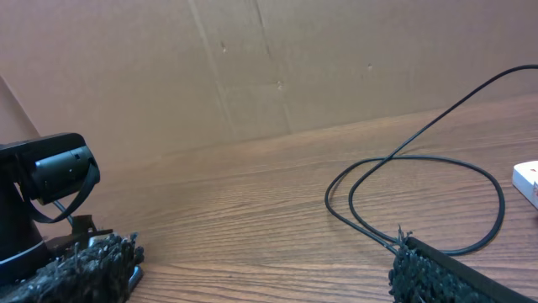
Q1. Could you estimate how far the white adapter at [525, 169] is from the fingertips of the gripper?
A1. About 351 millimeters.

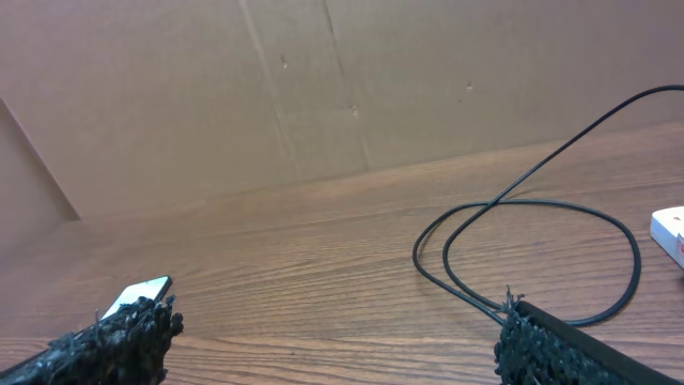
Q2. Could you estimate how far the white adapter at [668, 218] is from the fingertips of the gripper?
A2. About 349 millimeters.

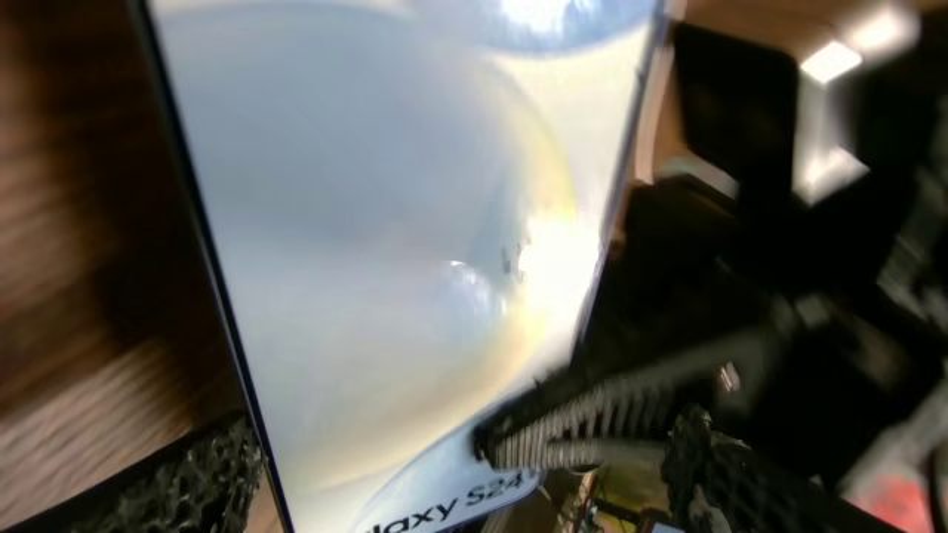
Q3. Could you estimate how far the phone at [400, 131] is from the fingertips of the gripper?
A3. About 60 millimeters.

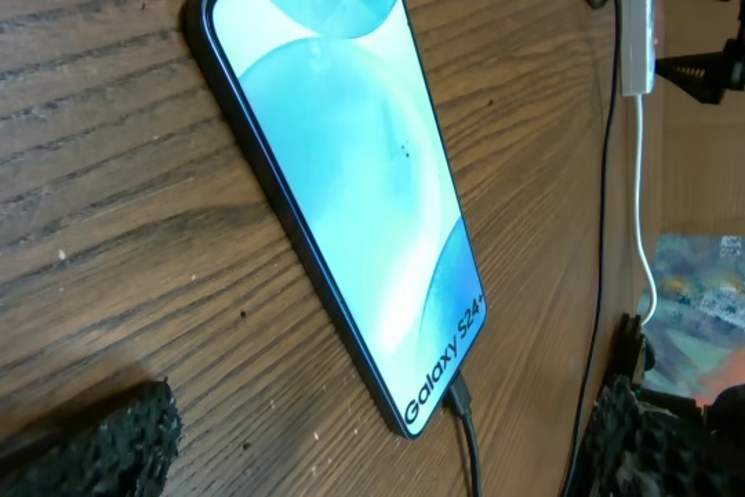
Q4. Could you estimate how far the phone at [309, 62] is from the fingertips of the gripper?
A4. About 85 millimeters.

